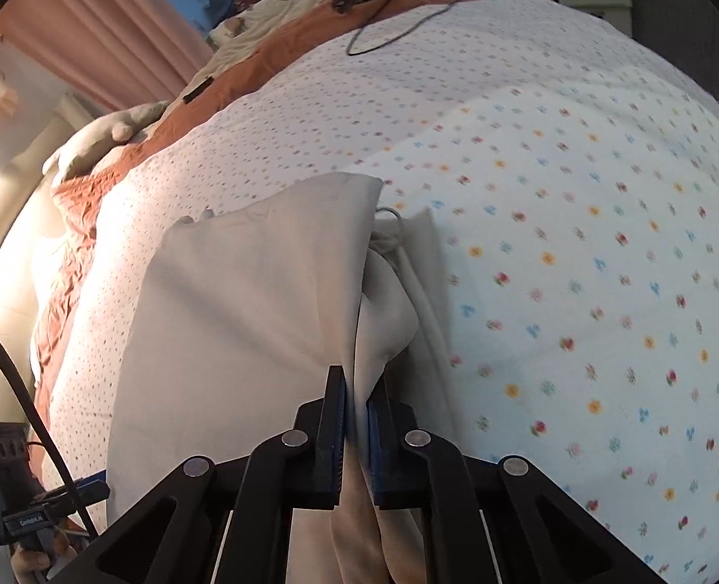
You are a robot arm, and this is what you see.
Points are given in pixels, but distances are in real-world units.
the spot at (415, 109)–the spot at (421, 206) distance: 16.3 centimetres.
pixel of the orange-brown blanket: (306, 35)
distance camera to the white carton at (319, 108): Not in the image.
